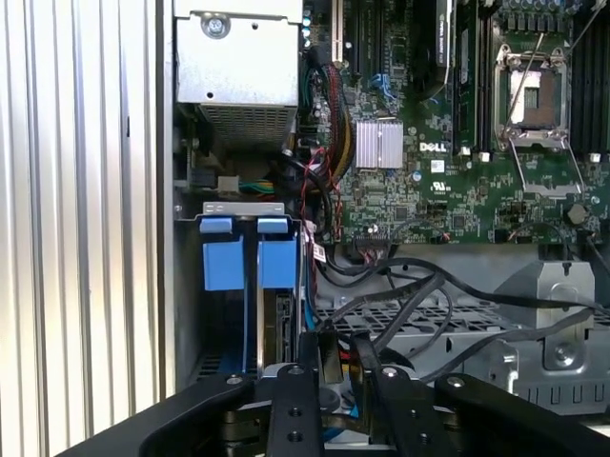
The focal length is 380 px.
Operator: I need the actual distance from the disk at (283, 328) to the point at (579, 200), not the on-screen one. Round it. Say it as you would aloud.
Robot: Thirty-four centimetres.
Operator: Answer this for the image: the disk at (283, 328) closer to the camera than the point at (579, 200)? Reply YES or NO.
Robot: YES.
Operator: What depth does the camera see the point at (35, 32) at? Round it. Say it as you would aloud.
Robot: Thirty-three centimetres.
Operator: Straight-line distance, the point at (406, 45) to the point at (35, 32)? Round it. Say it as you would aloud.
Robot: Thirty-four centimetres.
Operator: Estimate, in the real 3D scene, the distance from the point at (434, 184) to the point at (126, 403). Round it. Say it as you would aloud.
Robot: Thirty-six centimetres.
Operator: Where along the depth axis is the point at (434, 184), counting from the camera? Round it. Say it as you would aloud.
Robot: Thirty-six centimetres.
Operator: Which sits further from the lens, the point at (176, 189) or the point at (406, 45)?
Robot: The point at (406, 45).
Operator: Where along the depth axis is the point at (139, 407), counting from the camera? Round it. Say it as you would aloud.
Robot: Thirty-five centimetres.
